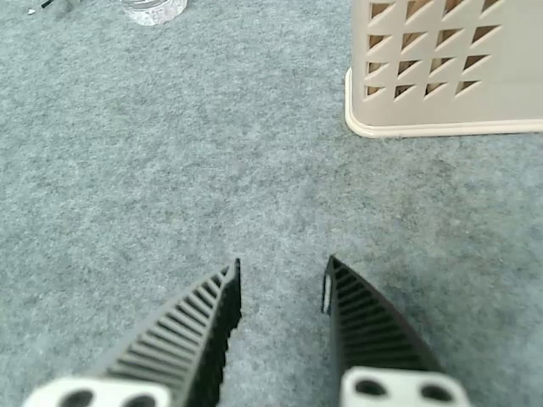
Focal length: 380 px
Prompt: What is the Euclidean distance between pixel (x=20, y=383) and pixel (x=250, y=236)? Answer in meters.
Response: 0.124

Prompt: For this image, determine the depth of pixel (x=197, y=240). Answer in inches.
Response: 7.8

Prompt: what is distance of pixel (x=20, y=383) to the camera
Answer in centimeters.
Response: 17.5

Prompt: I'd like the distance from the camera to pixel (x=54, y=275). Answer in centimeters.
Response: 19.5

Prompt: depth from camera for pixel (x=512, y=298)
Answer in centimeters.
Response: 17.0

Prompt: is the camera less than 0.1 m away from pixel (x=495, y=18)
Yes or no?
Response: No.

